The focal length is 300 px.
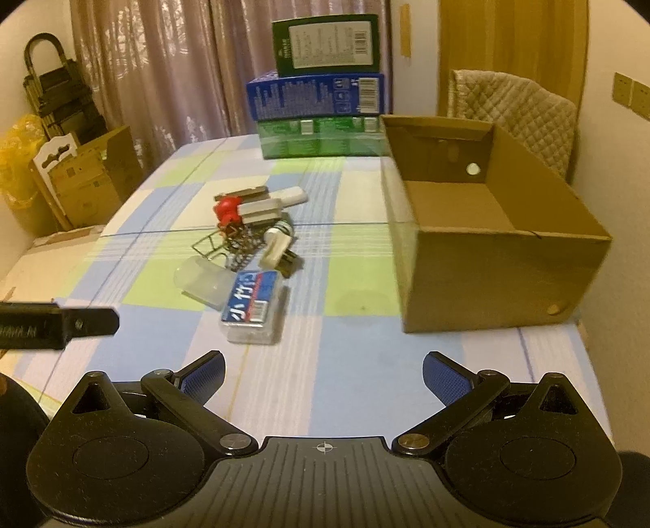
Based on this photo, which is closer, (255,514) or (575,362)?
(255,514)

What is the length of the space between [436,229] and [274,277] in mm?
189

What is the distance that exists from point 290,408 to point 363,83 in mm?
556

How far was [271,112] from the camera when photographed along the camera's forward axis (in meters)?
0.558

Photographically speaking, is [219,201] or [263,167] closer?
[219,201]

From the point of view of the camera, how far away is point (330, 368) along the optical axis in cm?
28.6

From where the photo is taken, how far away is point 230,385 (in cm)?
27.8

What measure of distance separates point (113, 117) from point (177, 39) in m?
0.685

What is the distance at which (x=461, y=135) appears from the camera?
44.3 centimetres

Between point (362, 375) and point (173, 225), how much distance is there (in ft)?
1.396

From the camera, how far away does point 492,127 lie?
421mm

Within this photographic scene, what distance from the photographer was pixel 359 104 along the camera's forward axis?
529 mm

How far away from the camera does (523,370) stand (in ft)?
0.833

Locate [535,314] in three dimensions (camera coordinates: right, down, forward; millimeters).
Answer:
(227, 36, 270)

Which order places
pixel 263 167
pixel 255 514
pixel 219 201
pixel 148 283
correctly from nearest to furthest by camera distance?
pixel 255 514
pixel 148 283
pixel 219 201
pixel 263 167

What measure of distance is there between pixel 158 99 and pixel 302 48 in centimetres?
142.0

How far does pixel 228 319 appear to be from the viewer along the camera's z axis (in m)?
0.298

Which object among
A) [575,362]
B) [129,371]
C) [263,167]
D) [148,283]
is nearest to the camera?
[575,362]

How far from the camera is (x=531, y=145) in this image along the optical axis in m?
0.650

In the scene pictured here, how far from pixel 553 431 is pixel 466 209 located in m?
0.468

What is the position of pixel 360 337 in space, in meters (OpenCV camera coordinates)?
(0.037, 0.059, 0.308)

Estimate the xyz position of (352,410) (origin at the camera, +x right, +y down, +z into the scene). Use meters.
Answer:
(0.025, 0.115, 0.254)
